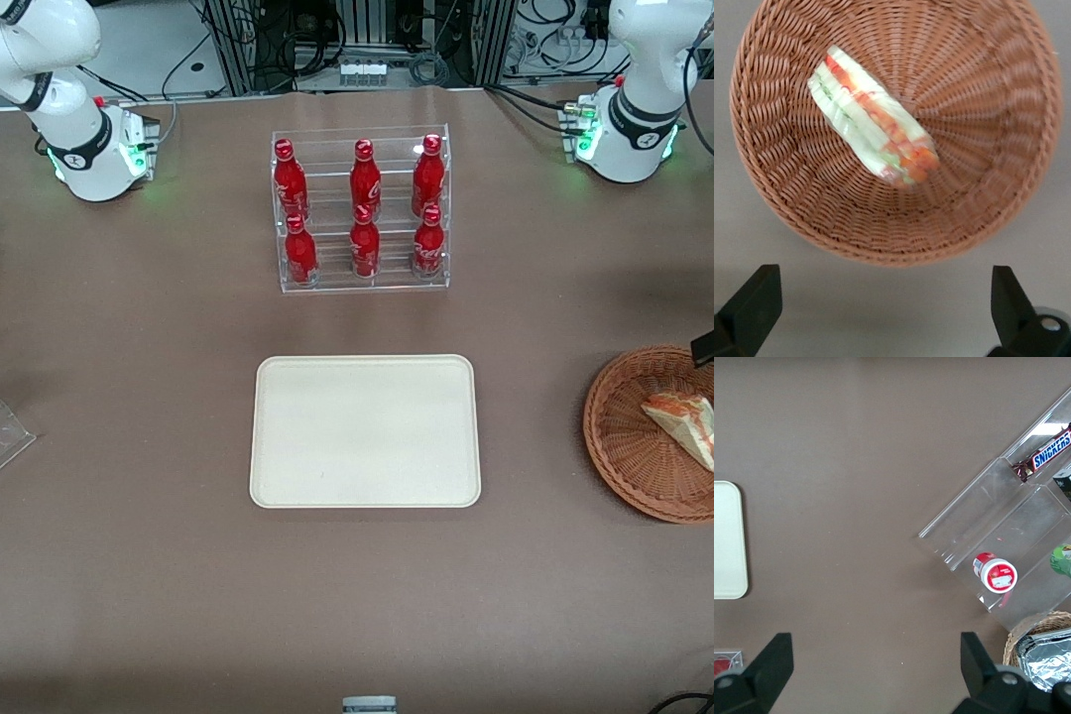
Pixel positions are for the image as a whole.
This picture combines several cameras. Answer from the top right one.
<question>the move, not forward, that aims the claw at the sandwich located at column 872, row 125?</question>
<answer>The offset is 19 millimeters to the left and 57 millimeters up.</answer>
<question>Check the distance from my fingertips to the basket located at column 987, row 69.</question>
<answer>I'd put it at 244 millimeters.</answer>
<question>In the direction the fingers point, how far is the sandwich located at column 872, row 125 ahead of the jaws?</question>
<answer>Estimated 109 millimeters.</answer>
